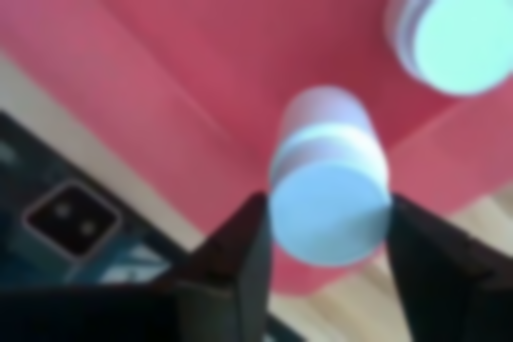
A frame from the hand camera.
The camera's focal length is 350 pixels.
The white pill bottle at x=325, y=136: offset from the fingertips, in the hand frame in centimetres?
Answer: Left: 0.2cm; up: 2.0cm; forward: 0.7cm
